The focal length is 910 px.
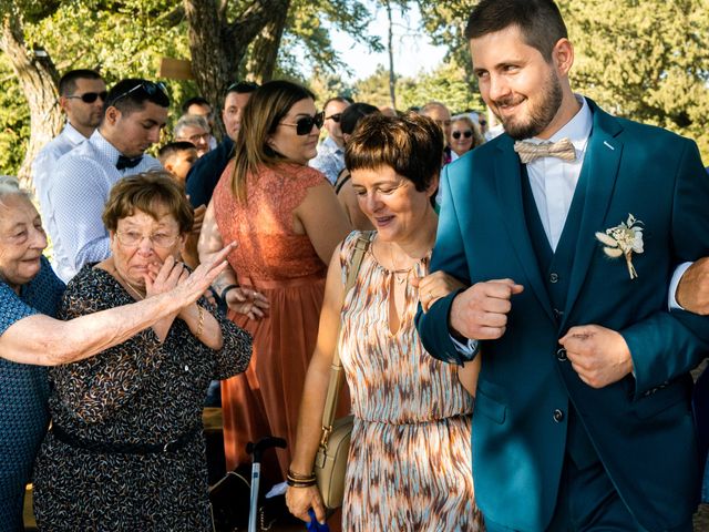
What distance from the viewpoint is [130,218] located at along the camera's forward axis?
3.59 meters

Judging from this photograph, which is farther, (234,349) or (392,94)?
(392,94)

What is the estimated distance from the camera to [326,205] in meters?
4.66

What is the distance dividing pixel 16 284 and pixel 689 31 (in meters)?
38.3

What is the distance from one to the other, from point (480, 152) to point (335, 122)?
6182 millimetres

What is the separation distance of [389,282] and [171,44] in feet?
50.3

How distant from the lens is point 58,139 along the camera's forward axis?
655cm

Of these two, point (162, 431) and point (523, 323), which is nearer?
point (523, 323)

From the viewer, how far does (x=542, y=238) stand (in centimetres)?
256

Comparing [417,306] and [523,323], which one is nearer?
[523,323]

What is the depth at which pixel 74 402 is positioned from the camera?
10.7 ft

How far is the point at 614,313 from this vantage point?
2.45 metres

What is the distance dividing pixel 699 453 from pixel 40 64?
17.1 m

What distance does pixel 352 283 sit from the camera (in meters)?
3.30

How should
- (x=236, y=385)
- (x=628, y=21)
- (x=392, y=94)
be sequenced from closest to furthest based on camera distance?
(x=236, y=385), (x=628, y=21), (x=392, y=94)

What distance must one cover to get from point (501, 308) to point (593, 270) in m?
0.32

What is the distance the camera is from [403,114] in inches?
135

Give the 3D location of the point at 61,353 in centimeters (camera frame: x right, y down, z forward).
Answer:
(-93, 28, 289)

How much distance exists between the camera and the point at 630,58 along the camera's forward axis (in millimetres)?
38156

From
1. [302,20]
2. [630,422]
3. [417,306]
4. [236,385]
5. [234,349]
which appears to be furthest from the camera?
[302,20]

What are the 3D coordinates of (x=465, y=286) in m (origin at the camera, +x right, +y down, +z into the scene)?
(0.33, 0.06, 2.73)

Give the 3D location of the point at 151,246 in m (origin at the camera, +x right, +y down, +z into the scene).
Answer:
(-0.79, -0.08, 3.54)

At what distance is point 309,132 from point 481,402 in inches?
95.9
